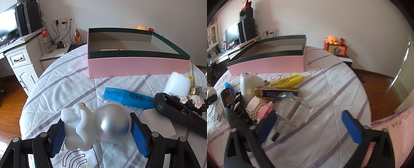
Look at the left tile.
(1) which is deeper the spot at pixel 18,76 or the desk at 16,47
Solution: The spot at pixel 18,76 is more distant.
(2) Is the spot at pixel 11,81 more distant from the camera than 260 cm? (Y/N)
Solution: N.
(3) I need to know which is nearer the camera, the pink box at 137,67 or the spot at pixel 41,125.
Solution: Pretty sure it's the spot at pixel 41,125.
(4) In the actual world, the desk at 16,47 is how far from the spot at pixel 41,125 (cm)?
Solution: roughly 94.5 cm
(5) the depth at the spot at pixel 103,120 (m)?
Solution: Depth: 0.088 m.
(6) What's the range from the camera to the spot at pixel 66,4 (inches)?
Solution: Roughly 35.5 in.
